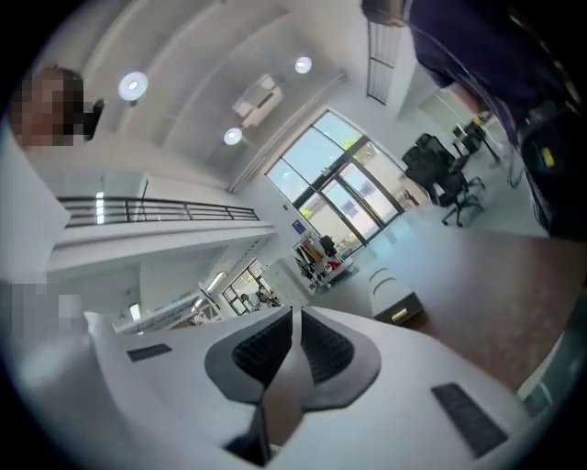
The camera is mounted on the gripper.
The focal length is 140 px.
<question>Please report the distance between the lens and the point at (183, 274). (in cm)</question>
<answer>That's 284.5 cm.</answer>
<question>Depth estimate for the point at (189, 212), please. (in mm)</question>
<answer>About 2605 mm.</answer>
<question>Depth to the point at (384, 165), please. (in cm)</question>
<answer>It's about 383.5 cm away.</answer>
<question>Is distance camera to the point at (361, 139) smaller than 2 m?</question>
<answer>No.</answer>
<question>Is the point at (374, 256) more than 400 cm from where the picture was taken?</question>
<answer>No.</answer>
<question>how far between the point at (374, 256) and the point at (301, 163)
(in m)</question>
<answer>About 3.944 m, straight-line.</answer>
